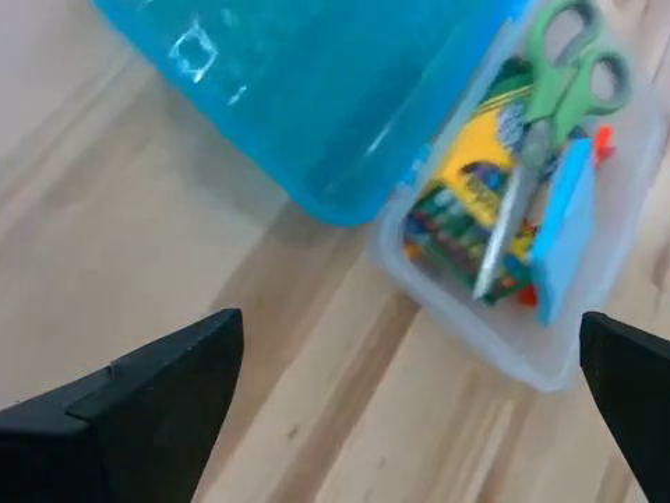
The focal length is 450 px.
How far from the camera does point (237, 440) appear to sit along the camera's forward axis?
19.0 centimetres

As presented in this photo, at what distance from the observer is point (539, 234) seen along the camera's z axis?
207 millimetres

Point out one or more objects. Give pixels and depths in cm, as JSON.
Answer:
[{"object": "yellow-green crayon box", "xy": [468, 182], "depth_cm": 20.5}, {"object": "light-blue notepad", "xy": [566, 217], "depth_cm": 20.8}]

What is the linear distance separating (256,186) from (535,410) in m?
0.204

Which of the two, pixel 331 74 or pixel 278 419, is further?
pixel 331 74

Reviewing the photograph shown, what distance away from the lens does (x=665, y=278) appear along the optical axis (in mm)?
323

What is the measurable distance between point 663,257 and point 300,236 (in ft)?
0.968

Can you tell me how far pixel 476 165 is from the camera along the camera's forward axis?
20.8 centimetres

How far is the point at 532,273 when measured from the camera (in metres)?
0.213

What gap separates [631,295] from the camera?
30.5 centimetres

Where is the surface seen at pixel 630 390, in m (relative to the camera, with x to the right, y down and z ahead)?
(0.058, 0.027, 0.082)

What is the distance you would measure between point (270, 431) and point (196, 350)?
0.410 ft

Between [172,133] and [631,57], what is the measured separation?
347 millimetres

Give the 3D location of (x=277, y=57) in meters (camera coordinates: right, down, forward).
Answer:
(-0.026, -0.088, 0.210)

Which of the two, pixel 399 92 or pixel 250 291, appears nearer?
pixel 250 291

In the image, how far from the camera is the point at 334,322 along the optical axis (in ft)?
0.695

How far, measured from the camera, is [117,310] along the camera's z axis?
0.178m

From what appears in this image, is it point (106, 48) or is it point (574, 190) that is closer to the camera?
point (106, 48)
